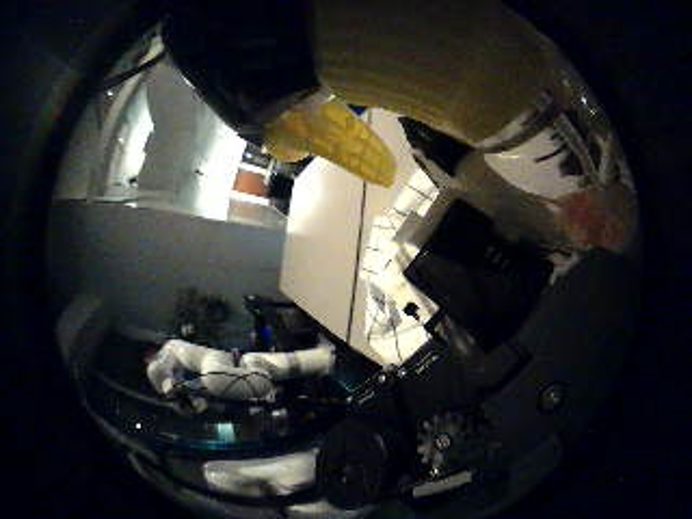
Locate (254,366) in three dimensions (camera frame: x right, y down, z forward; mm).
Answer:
(-271, 334, 398)

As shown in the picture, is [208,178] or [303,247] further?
[208,178]

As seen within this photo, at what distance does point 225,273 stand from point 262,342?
3.541ft

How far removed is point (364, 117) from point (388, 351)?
77.8 centimetres

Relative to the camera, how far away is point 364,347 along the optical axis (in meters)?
0.386

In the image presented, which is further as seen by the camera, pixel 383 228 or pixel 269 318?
pixel 269 318

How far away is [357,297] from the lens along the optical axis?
43.6 cm

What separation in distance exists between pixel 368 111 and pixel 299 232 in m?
0.698

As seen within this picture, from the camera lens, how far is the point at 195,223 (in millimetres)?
1492

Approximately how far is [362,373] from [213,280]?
6.983 ft

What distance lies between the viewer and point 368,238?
16.98 inches

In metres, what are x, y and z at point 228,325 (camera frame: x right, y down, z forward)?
(-1.632, 0.984, 1.916)

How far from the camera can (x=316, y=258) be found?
68.2cm

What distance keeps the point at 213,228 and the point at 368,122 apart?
199.2 cm

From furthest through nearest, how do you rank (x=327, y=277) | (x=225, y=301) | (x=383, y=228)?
(x=225, y=301) > (x=327, y=277) > (x=383, y=228)

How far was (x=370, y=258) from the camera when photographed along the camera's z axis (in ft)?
1.336

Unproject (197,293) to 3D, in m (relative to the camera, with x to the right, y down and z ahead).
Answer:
(-1.861, 0.476, 1.631)

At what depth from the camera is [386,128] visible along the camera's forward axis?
429 mm

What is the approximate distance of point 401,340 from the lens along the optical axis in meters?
0.258

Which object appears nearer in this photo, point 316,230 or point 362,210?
point 362,210

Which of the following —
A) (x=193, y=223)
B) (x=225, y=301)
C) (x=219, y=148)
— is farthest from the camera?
(x=219, y=148)

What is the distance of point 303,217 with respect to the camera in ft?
2.974

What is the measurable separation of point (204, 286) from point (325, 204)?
203.9 cm
